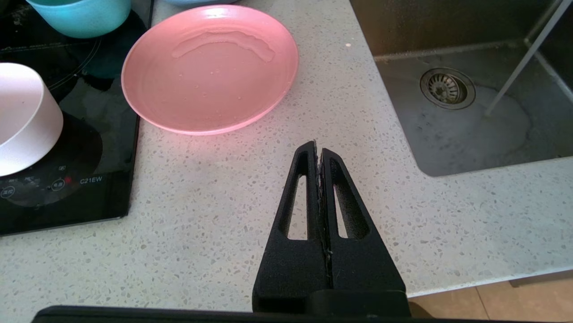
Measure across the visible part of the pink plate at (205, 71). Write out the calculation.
Physical size ≈ 19.9 cm
Opposite edges: (123, 92), (296, 48)
Size in the image = √((296 − 123)² + (92 − 48)²) = 179 px
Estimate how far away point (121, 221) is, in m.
0.28
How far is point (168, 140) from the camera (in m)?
0.32
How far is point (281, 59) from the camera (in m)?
0.35
